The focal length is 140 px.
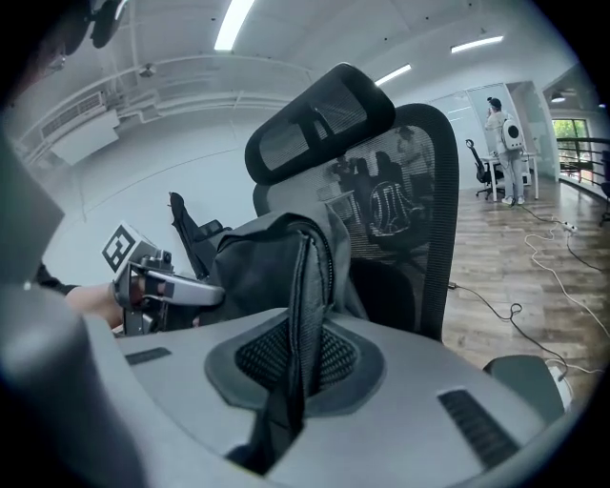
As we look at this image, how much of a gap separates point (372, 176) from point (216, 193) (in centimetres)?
223.1

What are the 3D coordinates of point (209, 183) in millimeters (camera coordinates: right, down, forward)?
(-1396, -826, 1803)

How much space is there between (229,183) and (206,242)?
0.998 meters

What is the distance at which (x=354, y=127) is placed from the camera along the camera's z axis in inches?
8.62

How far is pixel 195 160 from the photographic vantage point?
65.28 inches

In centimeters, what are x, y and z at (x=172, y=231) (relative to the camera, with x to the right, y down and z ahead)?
(-173.4, -11.6, 149.0)

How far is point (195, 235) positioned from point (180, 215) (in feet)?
0.981

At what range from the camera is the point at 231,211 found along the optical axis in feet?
6.576

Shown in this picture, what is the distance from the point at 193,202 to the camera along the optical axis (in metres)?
1.679

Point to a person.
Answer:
(500, 146)

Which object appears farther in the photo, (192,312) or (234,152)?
(234,152)

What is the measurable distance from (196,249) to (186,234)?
21.1 centimetres

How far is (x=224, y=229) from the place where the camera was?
65.61 inches

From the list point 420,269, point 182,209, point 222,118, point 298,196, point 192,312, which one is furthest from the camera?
point 222,118

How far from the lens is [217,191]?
1.880m

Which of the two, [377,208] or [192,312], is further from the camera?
[377,208]

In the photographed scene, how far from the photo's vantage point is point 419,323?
23.9 cm

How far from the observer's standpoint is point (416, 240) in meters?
0.223

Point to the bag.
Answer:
(253, 267)
